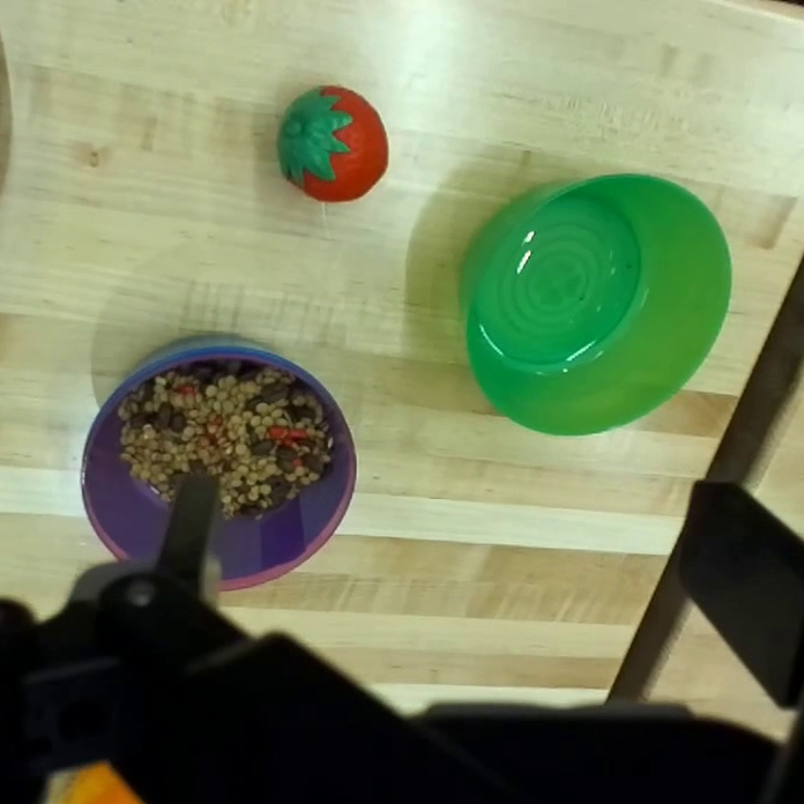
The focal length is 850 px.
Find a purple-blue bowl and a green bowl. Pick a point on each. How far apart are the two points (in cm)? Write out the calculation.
Purple-blue bowl: at (266, 544), depth ≈ 40.0 cm
Green bowl: at (594, 287), depth ≈ 40.3 cm
Offset in the image plane ≈ 19.8 cm
Depth offset = 40.3 - 40.0 = 0.3 cm
Distance = sqrt(offset in the image plane^2 + depth offset^2) = sqrt(19.8^2 + 0.3^2) = 19.8 cm
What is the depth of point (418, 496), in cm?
44.4
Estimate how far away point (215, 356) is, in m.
0.339
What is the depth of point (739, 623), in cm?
13.9
